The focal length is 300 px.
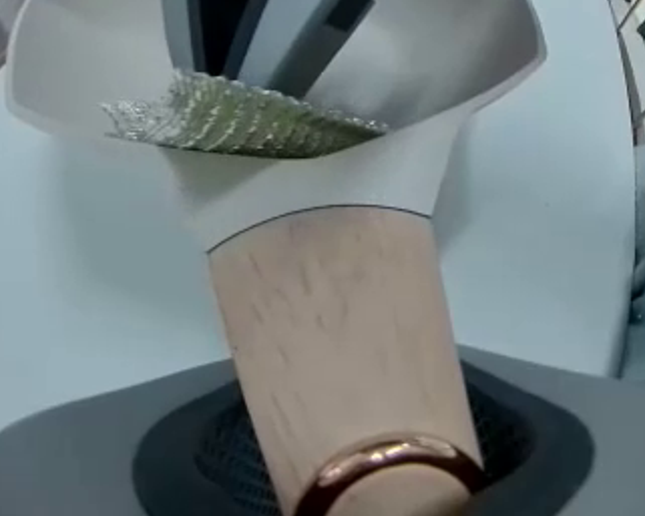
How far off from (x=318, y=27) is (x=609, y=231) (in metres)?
0.251

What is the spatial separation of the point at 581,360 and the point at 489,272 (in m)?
0.089

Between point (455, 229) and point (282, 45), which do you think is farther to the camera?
point (455, 229)

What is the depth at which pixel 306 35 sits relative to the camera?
0.255 ft

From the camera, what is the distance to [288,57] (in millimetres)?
83

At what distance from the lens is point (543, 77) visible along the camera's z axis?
0.705 ft

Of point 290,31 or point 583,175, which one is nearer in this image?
point 290,31

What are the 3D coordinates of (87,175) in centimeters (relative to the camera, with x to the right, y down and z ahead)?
(-16.0, -4.8, 17.6)

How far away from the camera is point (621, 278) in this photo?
0.547ft

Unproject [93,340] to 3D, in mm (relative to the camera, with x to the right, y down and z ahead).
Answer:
(-127, 50, 153)

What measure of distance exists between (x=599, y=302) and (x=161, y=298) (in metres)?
0.277

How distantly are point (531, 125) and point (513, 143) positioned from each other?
0.033 metres

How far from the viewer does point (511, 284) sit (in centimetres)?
16.9

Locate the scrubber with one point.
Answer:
[238, 115]

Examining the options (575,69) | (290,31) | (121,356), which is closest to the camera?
(290,31)

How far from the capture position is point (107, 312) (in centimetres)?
15.7

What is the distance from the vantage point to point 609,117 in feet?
0.668

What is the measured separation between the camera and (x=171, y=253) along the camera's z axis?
0.545 ft

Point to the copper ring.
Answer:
(384, 460)
